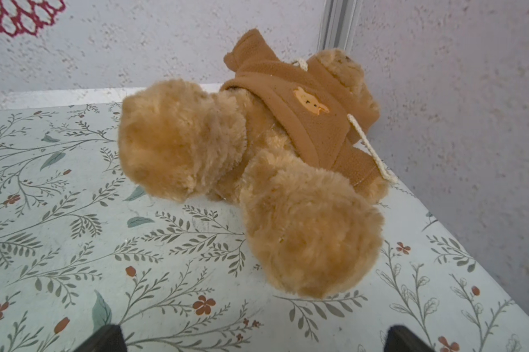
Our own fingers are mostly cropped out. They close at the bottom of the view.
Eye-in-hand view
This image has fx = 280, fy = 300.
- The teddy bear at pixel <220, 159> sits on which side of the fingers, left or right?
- Should be left.
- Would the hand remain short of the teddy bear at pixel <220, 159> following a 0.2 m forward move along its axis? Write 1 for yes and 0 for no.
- 0
